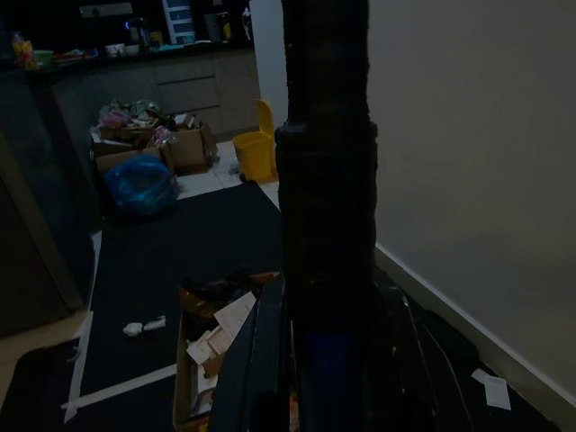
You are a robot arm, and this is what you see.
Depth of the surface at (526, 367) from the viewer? 34.7 inches from the camera.
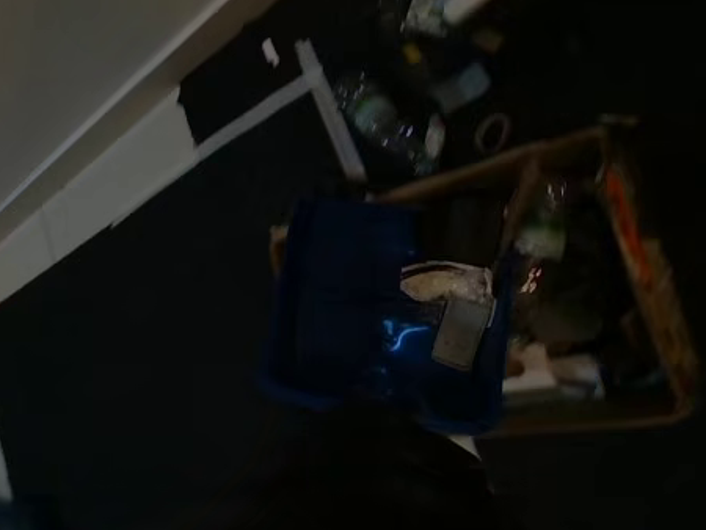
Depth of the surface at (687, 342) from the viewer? 29.5 inches from the camera.
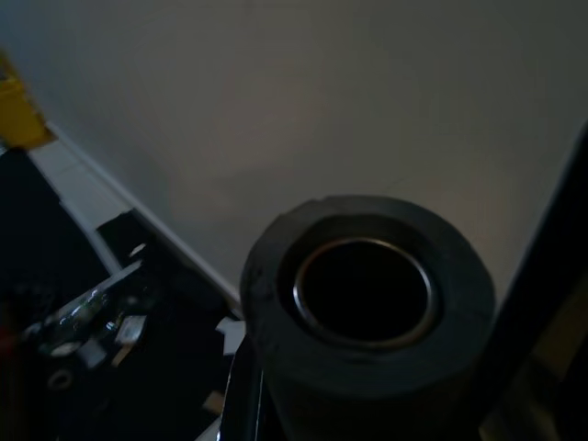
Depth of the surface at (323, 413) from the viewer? 3.0 inches from the camera.
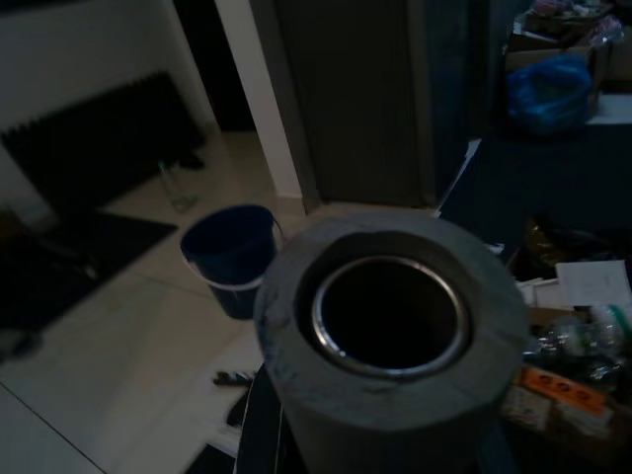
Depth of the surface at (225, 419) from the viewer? 37.8 inches from the camera.
